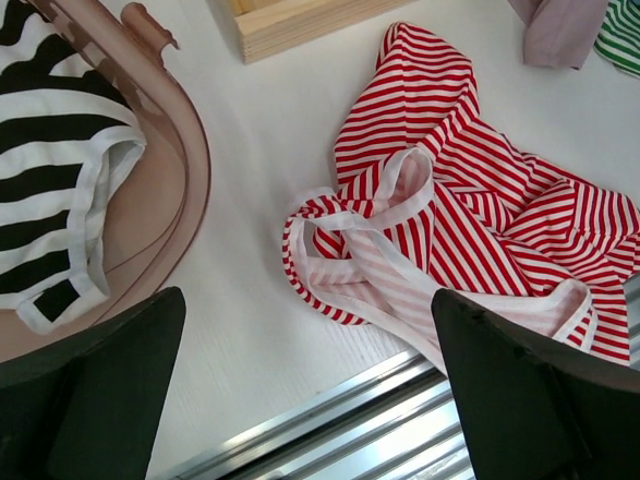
Input: Less than 70 cm between the lens and the spot at pixel (34,84)? Return a boolean.
Output: true
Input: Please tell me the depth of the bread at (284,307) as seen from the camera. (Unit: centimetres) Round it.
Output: no bread in view
Input: Say the depth of the spot at pixel (36,259). (Unit: centimetres) Round it.
Output: 32 cm
Input: Where in the image do you see a pink basket, and how far from the camera (in centimetres)?
Output: (174,164), 36 cm
